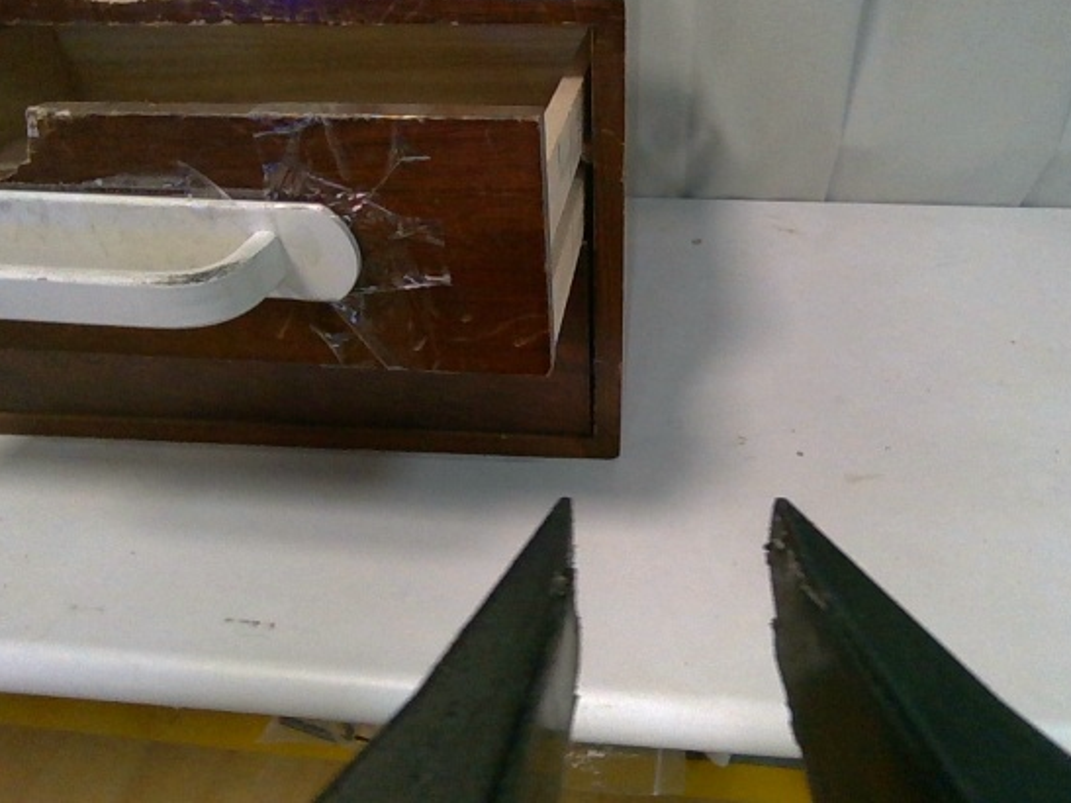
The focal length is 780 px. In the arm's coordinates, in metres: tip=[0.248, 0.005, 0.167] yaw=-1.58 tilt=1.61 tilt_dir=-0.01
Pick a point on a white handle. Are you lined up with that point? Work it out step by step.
White handle: pixel (284, 253)
Where the gripper would land, going straight down: below the image
Gap right in the image ≈ -0.095 m
Gap up in the image ≈ 0.125 m
Image right, in the arm's axes = (cos(yaw), sin(yaw)) = (cos(-1.58), sin(-1.58)) = (-0.009, -1.000)
Image up, in the arm's axes = (-sin(yaw), cos(yaw)) = (1.000, -0.009)
Move = gap right * image right + gap up * image up = -0.095 * (-0.009, -1.000) + 0.125 * (1.000, -0.009) = (0.126, 0.094) m
Target = tip + move = (0.248, 0.005) + (0.126, 0.094) = (0.374, 0.099) m
Distance to move = sqrt(0.126^2 + 0.094^2) = 0.157 m
Lined up (within 0.02 m)? 0.157 >= 0.02, so no
